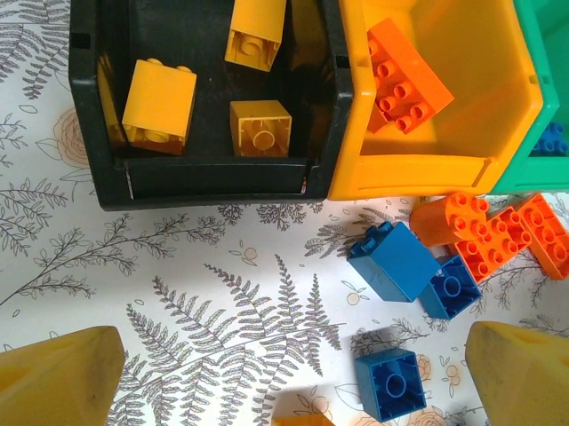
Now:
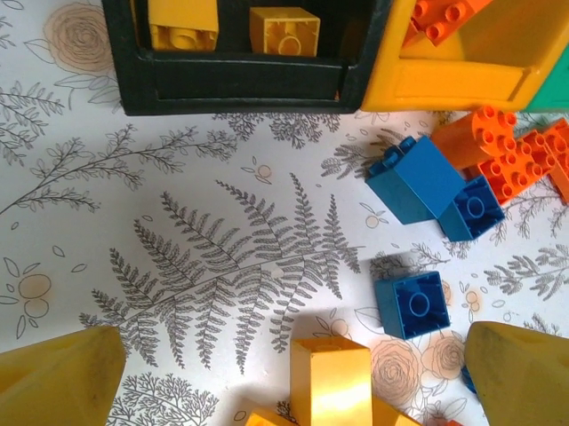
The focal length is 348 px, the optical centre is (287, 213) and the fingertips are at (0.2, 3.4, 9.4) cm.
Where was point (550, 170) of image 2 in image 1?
[528, 244]
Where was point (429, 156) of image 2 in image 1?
[405, 243]
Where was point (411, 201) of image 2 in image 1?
[389, 282]
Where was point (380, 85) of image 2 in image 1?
[344, 180]
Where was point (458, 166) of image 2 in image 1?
[437, 244]
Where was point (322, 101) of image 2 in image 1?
[289, 195]
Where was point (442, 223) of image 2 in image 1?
[421, 299]
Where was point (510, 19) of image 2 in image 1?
[472, 112]
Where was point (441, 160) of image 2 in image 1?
[416, 246]
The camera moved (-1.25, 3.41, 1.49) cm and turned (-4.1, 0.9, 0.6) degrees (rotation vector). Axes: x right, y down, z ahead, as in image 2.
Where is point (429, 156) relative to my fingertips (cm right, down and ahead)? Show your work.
In image 1: (405, 243)
Lens distortion: small
Without the rotation = (405, 243) rotated by (4.1, -0.9, -0.6) degrees = (399, 217)
Disparity in y = 217 - 156 = 61 px
Pixels from centre = 217 - 213 = 4 px
Depth = (focal length × move down - pixels from centre × move ahead) / disparity = (348 × 3.41 - 4 × 1.49) / 61 = (1186.68 - 5.96) / 61 = 1180.72 / 61 = 19.4 cm
Right of the camera = (x - centre x) × depth / focal length = (429 - 287) × 19.4 / 348 = 7.9 cm
Down from the camera = (y - centre y) × depth / focal length = (156 - 213) × 19.4 / 348 = -3.2 cm
From the fingertips = (right, down, depth) - fingertips = (7.9, -3.2, 19.4) - (0.2, 3.4, 9.4) = (7.7, -6.6, 10.0) cm
Is that point where the fingertips would close? no
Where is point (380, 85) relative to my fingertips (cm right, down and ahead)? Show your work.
In image 1: (344, 180)
Lens distortion: small
Without the rotation = (344, 180) rotated by (4.1, -0.9, -0.6) degrees = (338, 154)
Disparity in y = 154 - 85 = 69 px
Pixels from centre = 154 - 213 = -59 px
Depth = (focal length × move down - pixels from centre × move ahead) / disparity = (348 × 3.41 - (-59) × 1.49) / 69 = (1186.68 - (-87.91)) / 69 = 1274.59 / 69 = 18.5 cm
Right of the camera = (x - centre x) × depth / focal length = (380 - 287) × 18.5 / 348 = 4.9 cm
Down from the camera = (y - centre y) × depth / focal length = (85 - 213) × 18.5 / 348 = -6.8 cm
From the fingertips = (right, down, depth) - fingertips = (4.9, -6.8, 18.5) - (0.2, 3.4, 9.4) = (4.7, -10.2, 9.1) cm
Is that point where the fingertips would close? no
